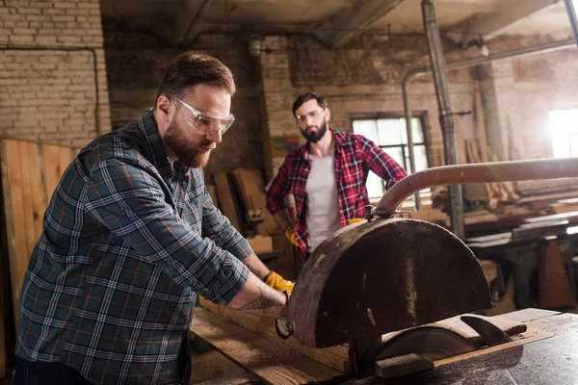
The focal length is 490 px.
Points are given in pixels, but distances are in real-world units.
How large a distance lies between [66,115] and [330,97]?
184 inches

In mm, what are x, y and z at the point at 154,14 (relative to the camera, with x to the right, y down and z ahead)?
(-2115, -2797, 7754)

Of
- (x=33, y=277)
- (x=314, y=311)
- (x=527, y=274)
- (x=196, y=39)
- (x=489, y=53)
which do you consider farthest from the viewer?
(x=489, y=53)

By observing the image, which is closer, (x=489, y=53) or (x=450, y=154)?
(x=450, y=154)

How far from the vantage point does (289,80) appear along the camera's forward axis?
830 centimetres

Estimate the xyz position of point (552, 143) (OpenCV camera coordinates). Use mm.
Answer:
(5339, -986, 9984)

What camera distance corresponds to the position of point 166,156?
1836 mm

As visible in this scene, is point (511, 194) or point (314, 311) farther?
point (511, 194)

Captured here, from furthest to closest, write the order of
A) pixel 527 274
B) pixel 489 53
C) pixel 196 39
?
pixel 489 53, pixel 196 39, pixel 527 274

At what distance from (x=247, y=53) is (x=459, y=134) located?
4226mm

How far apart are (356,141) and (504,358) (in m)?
2.16

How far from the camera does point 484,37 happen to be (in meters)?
9.91

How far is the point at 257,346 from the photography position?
6.60ft

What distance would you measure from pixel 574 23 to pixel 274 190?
234 cm

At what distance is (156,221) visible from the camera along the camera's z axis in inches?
58.9

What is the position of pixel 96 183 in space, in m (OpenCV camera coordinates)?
(-0.60, -0.03, 1.54)

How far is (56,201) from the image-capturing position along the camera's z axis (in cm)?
166

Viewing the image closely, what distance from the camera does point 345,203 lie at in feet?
11.3

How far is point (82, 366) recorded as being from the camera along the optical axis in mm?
1605

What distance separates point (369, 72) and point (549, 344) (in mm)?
8054

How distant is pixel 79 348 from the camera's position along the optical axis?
161cm

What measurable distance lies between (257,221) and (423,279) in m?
4.62

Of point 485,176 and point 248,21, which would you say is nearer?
point 485,176
